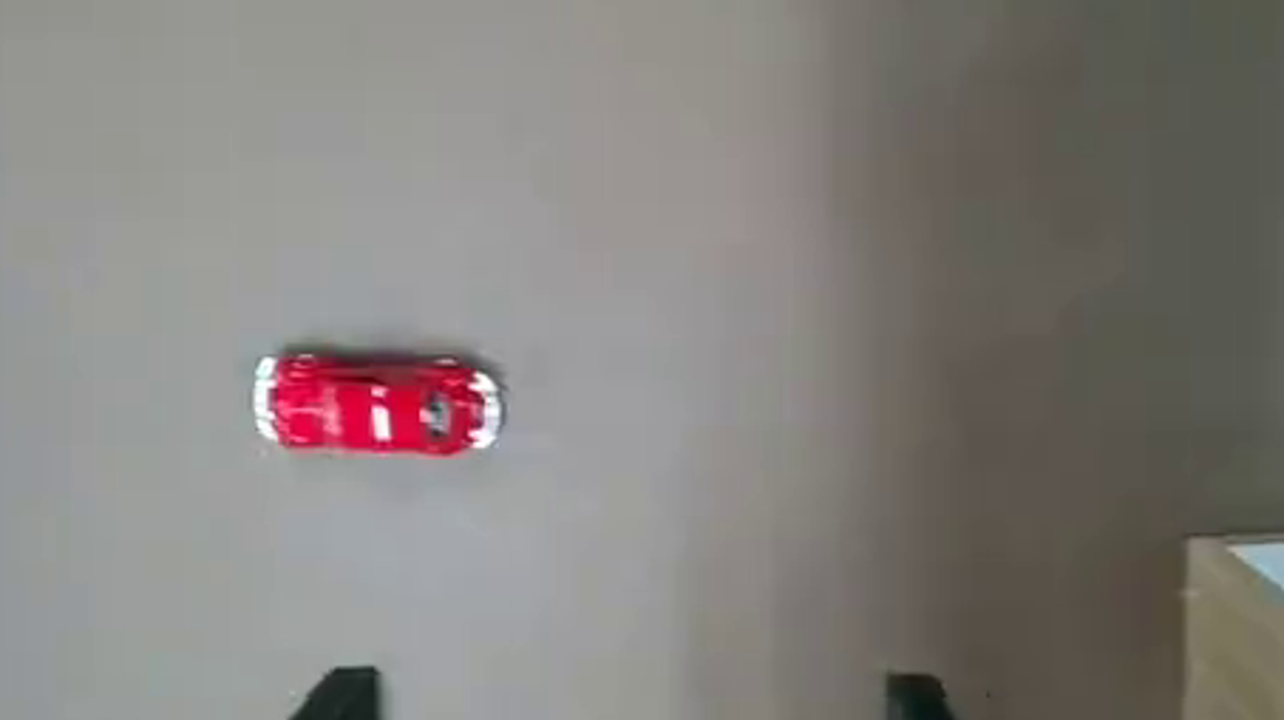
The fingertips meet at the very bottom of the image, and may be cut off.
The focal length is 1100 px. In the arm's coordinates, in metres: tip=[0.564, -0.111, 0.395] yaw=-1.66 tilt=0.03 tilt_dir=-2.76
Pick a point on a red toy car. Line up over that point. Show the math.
Red toy car: pixel (437, 406)
Spot straight below the gripper: (682, 331)
Offset right in the image ≈ -0.119 m
Offset up in the image ≈ -0.034 m
Image right, in the arm's axes = (cos(yaw), sin(yaw)) = (cos(-1.66), sin(-1.66)) = (-0.089, -0.996)
Image up, in the arm's axes = (-sin(yaw), cos(yaw)) = (0.996, -0.089)
Move = offset right · image right + offset up · image up = -0.119 · (-0.089, -0.996) + (-0.034) · (0.996, -0.089) = (-0.023, 0.122) m
New position = tip + move = (0.564, -0.111) + (-0.023, 0.122) = (0.541, 0.011) m
Distance to move = √((-0.023)² + 0.122²) = 0.124 m
Already lined up (within 0.02 m)? 0.124 ≥ 0.02, so no
